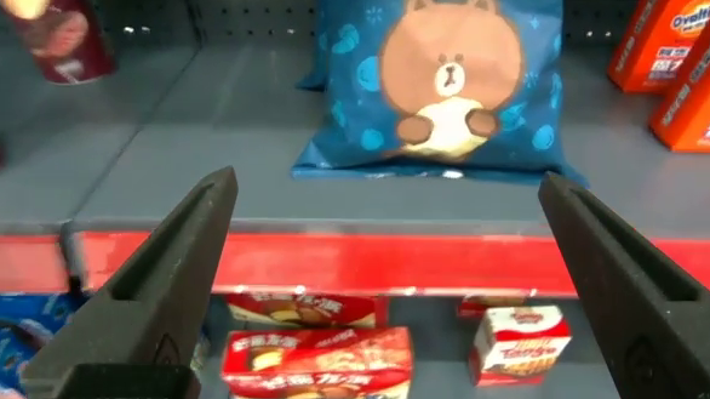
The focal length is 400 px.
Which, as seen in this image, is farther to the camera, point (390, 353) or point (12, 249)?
point (390, 353)

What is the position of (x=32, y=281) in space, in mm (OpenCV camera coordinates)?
(-221, 56, 276)

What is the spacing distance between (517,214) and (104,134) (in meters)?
0.344

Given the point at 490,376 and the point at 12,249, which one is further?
the point at 490,376

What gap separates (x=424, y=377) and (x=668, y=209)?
43.0 cm

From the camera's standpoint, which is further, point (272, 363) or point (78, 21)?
point (272, 363)

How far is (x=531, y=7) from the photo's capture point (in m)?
0.233

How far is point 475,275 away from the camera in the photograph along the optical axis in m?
0.265

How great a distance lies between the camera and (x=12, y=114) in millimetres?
370

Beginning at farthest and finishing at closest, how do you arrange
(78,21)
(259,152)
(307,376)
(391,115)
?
1. (307,376)
2. (78,21)
3. (259,152)
4. (391,115)

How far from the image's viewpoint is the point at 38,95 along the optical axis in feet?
1.299

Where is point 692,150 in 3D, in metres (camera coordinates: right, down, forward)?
(0.275, -0.039, 0.314)

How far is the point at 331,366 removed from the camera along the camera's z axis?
0.504 metres

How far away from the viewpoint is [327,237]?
0.856 ft

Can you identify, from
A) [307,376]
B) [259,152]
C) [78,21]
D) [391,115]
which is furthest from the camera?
[307,376]

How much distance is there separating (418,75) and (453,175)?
86 mm

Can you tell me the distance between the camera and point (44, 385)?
0.203 ft

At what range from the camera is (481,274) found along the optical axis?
10.41 inches

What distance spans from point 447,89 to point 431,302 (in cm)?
49.6

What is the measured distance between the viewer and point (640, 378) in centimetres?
7.8

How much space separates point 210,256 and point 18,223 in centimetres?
25.3

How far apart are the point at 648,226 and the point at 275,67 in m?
0.367

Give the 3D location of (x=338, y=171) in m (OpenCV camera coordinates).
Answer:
(-0.012, -0.021, 0.296)
